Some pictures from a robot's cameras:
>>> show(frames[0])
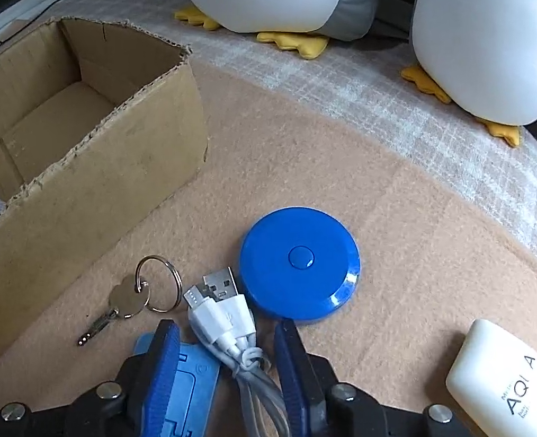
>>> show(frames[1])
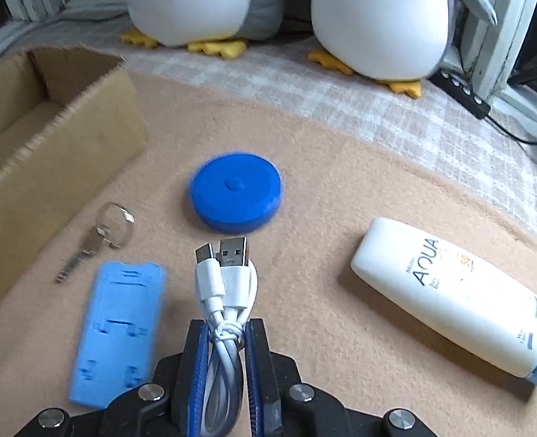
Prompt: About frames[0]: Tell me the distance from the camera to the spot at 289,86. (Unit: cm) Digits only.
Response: 21.0

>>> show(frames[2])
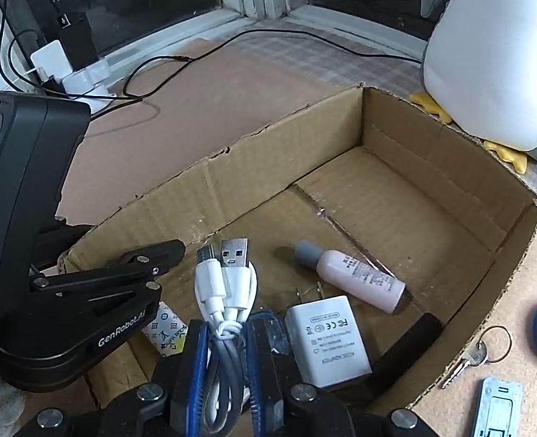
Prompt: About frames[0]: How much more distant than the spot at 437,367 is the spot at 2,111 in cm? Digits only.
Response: 5.6

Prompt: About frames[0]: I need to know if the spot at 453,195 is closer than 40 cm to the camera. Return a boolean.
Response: True

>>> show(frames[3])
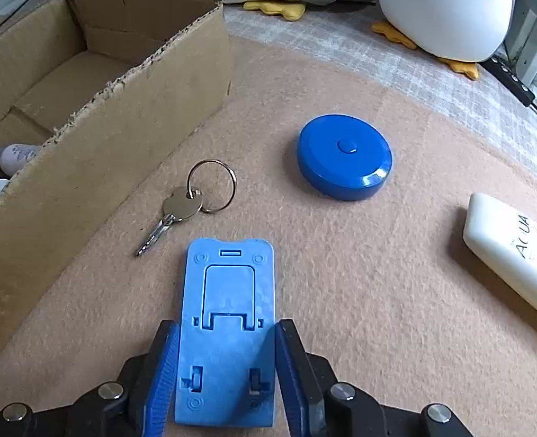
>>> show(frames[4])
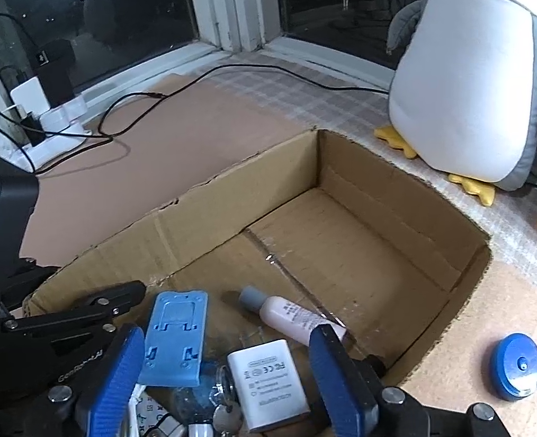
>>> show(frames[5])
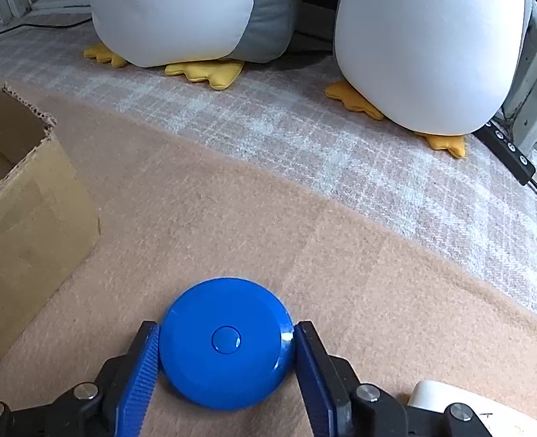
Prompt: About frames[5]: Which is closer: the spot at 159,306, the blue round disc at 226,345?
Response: blue round disc at 226,345

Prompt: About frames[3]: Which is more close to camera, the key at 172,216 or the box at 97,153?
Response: box

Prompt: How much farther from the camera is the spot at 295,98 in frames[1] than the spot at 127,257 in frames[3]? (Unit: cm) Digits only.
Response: 10.5

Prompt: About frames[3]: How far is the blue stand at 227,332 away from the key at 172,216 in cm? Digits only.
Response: 6.2

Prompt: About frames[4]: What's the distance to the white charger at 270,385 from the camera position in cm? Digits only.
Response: 15.9

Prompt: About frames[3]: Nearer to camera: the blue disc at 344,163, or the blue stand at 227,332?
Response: blue stand

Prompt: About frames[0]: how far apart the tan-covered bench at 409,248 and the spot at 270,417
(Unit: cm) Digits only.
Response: 9.9

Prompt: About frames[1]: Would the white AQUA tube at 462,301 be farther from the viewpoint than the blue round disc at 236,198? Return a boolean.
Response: False

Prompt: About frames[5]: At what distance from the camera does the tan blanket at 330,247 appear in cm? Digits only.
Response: 14.9

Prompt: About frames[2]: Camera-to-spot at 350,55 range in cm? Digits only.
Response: 41.3

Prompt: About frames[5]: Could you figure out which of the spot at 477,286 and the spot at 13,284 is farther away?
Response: spot at 477,286

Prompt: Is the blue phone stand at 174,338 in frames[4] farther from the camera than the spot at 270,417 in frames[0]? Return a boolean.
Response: True

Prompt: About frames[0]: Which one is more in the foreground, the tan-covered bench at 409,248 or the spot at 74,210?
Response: spot at 74,210

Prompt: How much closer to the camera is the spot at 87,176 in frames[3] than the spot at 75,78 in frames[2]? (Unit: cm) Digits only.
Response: 22.6

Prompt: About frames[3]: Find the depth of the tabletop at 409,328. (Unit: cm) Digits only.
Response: 13.1

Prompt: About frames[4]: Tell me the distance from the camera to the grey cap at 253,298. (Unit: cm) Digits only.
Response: 20.8

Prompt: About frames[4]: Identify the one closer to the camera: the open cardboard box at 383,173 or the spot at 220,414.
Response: spot at 220,414

